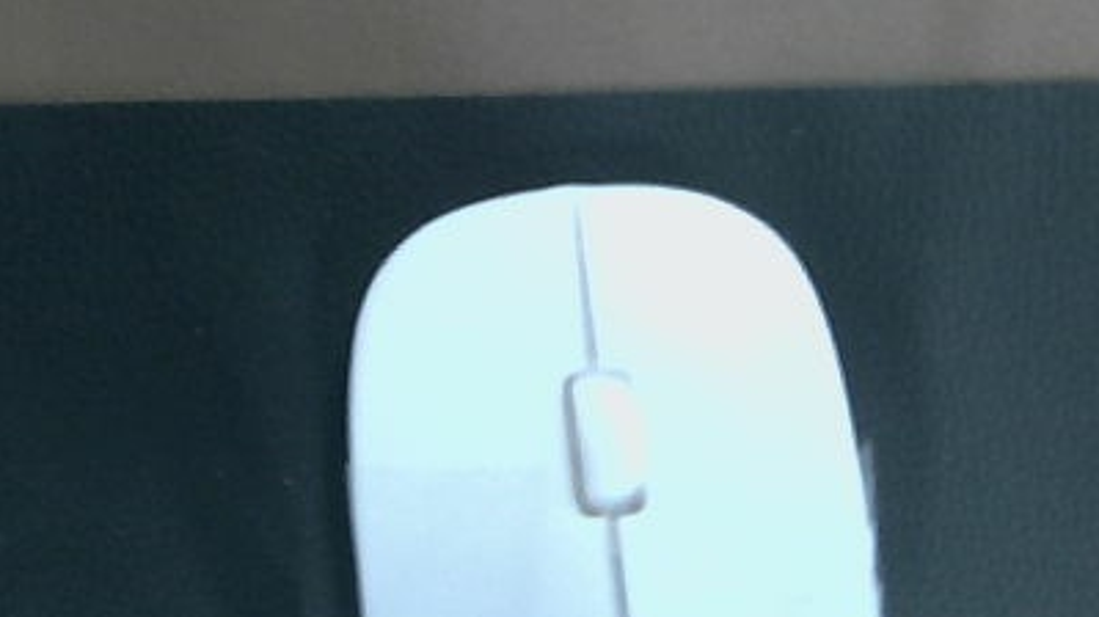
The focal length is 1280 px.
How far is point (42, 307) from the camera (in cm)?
16.3
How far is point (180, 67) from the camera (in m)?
0.16
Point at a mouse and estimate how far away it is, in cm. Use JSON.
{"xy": [615, 521], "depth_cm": 14.9}
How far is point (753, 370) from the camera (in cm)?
15.3
